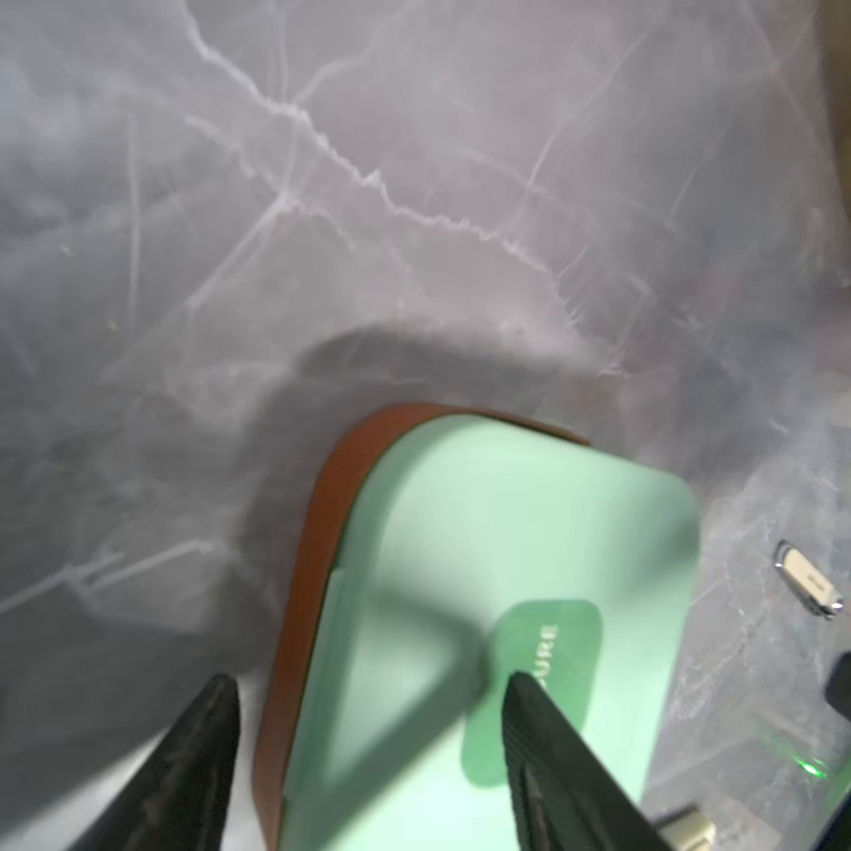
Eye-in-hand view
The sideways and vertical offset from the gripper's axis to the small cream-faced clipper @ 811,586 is 21 cm right and 8 cm down.
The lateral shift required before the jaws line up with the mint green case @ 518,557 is 3 cm right.
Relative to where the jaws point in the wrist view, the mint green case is 3 cm up.
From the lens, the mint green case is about 9 cm away.
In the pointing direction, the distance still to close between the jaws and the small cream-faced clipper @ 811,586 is 11 cm.
